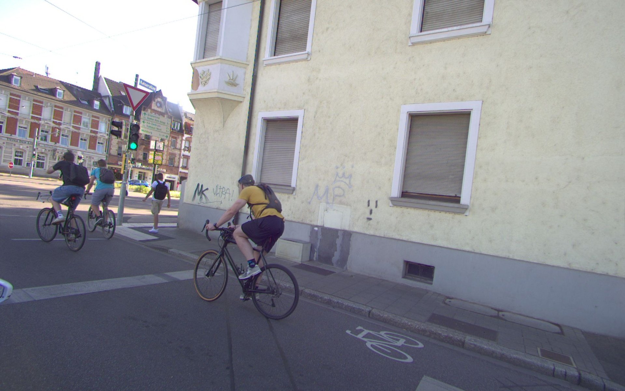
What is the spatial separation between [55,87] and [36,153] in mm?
11175

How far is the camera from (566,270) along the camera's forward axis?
524 cm

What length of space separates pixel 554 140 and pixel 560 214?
3.94 feet

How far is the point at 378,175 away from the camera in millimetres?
7038

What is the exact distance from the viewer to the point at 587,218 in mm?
5172

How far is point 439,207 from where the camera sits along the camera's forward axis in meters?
6.23

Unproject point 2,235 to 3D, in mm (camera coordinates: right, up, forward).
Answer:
(-6622, -629, 6826)

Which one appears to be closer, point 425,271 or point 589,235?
point 589,235

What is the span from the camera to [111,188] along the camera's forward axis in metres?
8.19

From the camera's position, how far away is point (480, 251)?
5951 mm

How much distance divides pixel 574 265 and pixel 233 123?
843cm

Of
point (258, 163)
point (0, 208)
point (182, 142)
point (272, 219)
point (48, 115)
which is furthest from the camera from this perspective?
point (182, 142)

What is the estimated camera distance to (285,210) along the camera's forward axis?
4.35 meters

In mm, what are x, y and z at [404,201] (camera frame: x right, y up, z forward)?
(1853, 58, 6582)

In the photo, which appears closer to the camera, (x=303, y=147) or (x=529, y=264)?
(x=529, y=264)

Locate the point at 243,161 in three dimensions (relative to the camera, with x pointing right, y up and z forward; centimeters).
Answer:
(-202, 118, 915)

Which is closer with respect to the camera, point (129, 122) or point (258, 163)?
point (258, 163)

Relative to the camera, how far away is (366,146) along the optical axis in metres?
7.20

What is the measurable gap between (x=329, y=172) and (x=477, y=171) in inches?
125

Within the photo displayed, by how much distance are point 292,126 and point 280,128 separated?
0.39 meters

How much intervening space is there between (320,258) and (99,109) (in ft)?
197

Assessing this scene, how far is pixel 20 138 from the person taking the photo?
1769 inches

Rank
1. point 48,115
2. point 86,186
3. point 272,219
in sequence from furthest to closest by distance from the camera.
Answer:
point 48,115 → point 86,186 → point 272,219
